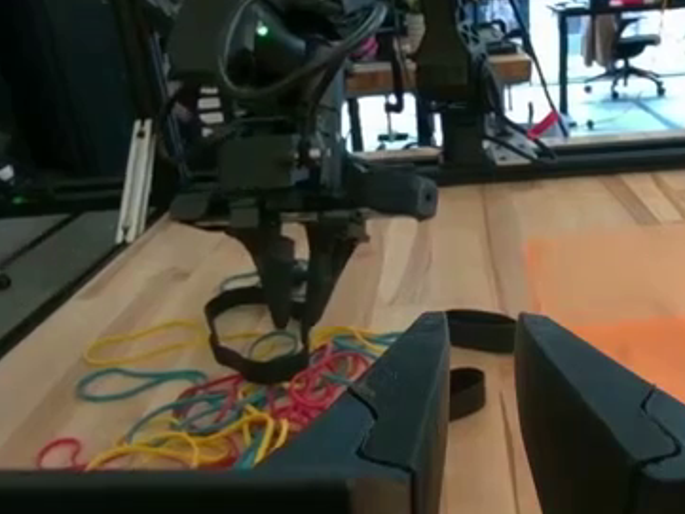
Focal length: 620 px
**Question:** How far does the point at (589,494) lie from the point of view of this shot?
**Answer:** 0.072 m

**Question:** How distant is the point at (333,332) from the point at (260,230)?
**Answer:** 0.092 m

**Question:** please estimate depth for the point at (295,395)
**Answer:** 0.390 m

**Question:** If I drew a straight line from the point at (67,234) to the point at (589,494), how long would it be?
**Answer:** 3.404 m

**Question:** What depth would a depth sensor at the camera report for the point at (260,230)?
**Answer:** 0.422 m

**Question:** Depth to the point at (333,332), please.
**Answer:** 0.455 m

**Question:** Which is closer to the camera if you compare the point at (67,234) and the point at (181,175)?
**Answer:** the point at (181,175)

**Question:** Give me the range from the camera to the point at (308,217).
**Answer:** 0.422 m

